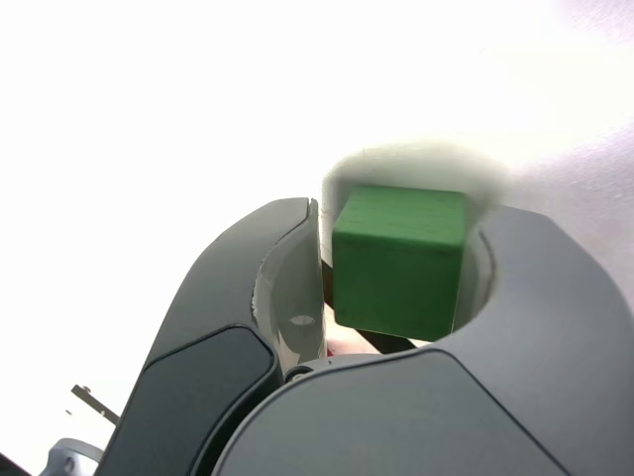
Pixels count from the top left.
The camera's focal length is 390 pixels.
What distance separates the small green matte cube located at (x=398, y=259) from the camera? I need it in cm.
About 11.2 cm.
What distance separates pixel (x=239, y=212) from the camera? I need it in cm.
About 18.0 cm.
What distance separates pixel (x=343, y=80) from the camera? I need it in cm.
About 13.6 cm.
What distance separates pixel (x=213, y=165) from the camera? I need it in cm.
About 17.1 cm.
